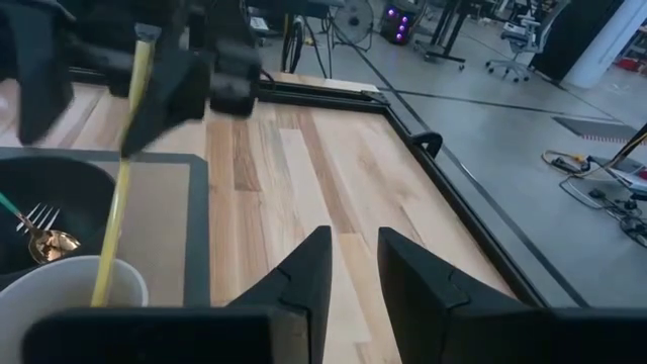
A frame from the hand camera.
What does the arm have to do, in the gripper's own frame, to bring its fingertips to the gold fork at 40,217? The gripper should go 30.0 centimetres to the left, 9.2 centimetres down and 20.0 centimetres forward.
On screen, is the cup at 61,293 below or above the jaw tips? In the image, the cup at 61,293 is below the jaw tips.
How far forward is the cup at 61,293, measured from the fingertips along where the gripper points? Roughly 8.4 centimetres.
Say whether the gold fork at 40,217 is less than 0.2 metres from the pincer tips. nope
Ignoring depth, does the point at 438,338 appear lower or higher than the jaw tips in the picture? The point at 438,338 is lower in the picture.
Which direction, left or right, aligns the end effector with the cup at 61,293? That's left.
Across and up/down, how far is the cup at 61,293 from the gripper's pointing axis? To center the cup at 61,293 on the tool axis, the gripper moves 19.0 centimetres to the left and 9.1 centimetres down.
